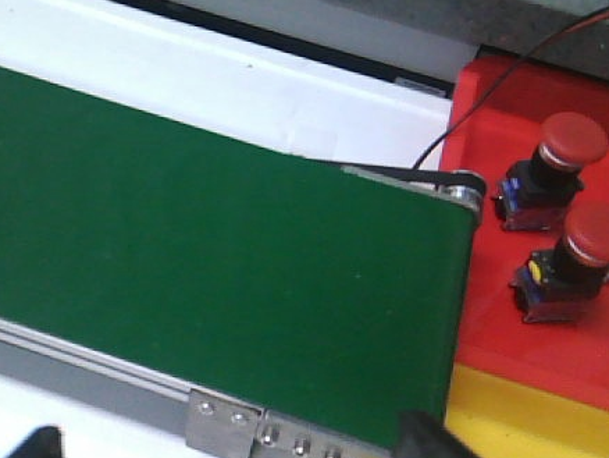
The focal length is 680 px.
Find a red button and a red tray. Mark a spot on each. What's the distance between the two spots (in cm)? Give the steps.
Red button: pixel (576, 139), depth ≈ 38.7 cm
Red tray: pixel (587, 362), depth ≈ 39.7 cm
Difference across the image ≈ 12.6 cm
Depth difference = 39.7 - 38.7 = 1.0 cm
Distance = √(difference across the image² + depth difference²) = √(12.6² + 1.0²) = 12.6 cm
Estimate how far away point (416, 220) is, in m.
0.358
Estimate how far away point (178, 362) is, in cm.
30.6
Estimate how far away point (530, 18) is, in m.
0.434
